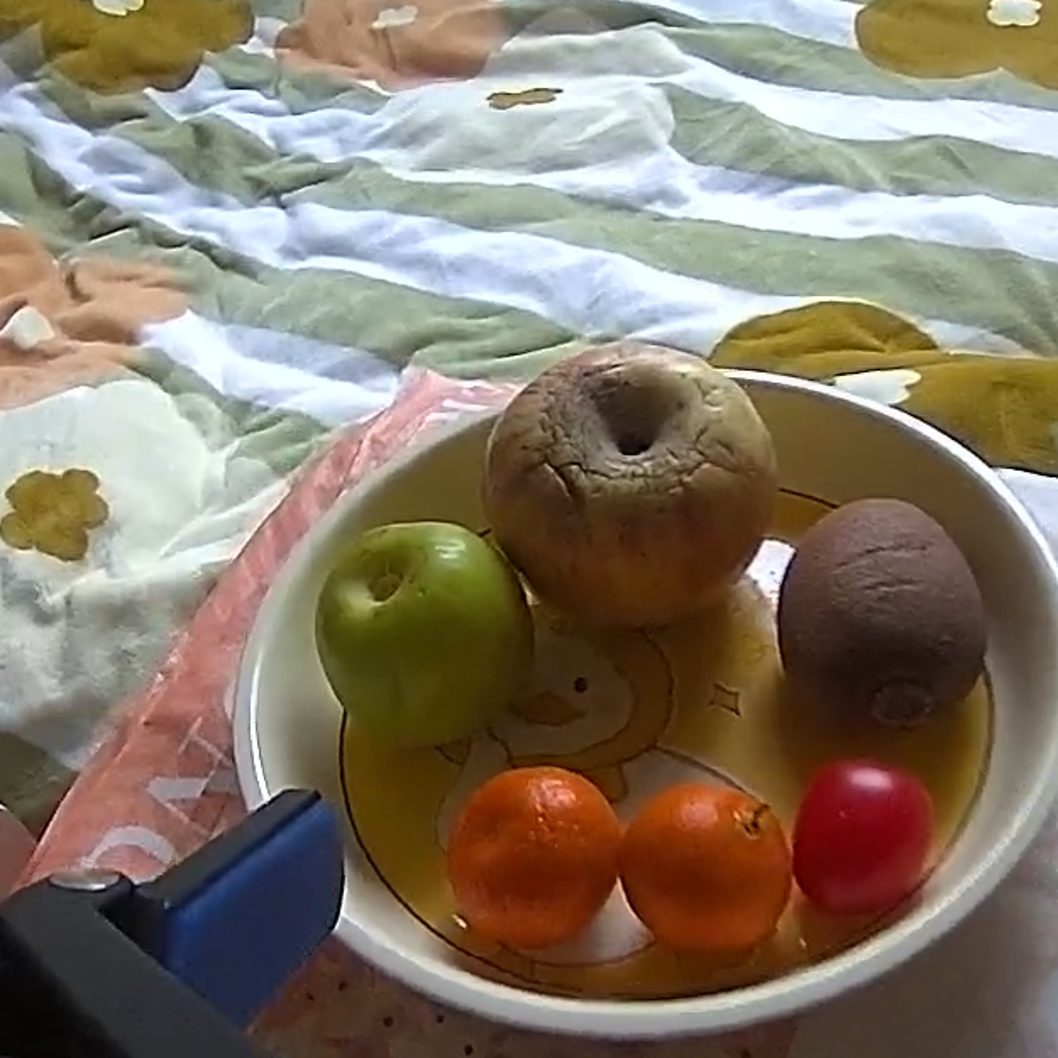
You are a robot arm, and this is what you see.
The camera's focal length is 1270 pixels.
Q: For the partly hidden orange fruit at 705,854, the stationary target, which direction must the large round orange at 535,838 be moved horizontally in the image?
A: right
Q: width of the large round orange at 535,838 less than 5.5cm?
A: Yes
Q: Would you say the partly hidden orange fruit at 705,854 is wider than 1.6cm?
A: Yes
